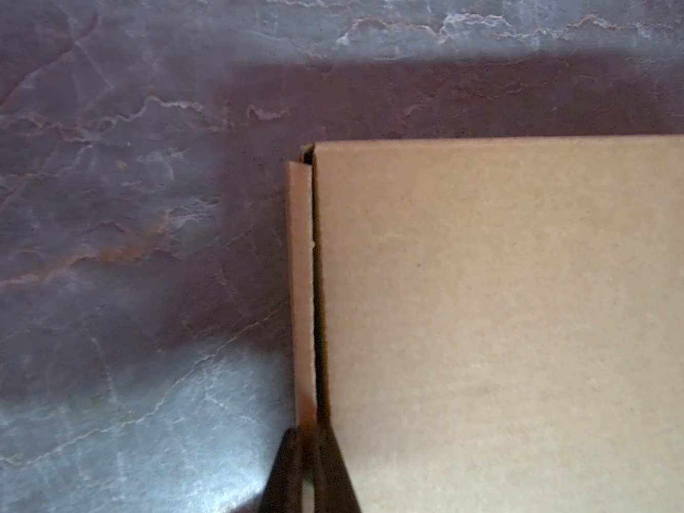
hey which is further back, the spot at pixel 643,89 or the spot at pixel 24,126
Use a full sentence. Answer: Between the spot at pixel 643,89 and the spot at pixel 24,126, the one lying at greater depth is the spot at pixel 643,89.
Distance of the spot at pixel 36,229 relative to the spot at pixel 524,13 in cm? Use a full sentence. Answer: A straight line from the spot at pixel 524,13 to the spot at pixel 36,229 would be 22.1 cm long.
How far from the camera would you say the spot at pixel 36,229 is in cm? Use a full sentence. Answer: The spot at pixel 36,229 appears at a camera distance of 10.1 cm.
How far is the spot at pixel 166,373 from where the picture was taken in cm? Use a full sentence. Answer: The range from the camera to the spot at pixel 166,373 is 11.8 cm.
Checking: how far is the spot at pixel 524,13 from my camera right now in cm? Use a full sentence. Answer: Along the camera's viewing axis, the spot at pixel 524,13 is 17.3 cm out.
Straight-line distance, the spot at pixel 330,360 to the spot at pixel 643,89 in cm? Use a full sentence. Answer: A straight line from the spot at pixel 330,360 to the spot at pixel 643,89 would be 22.8 cm long.
The spot at pixel 4,438 — depth in cm? Use a full sentence. Answer: The camera sees the spot at pixel 4,438 at a depth of 10.0 cm.
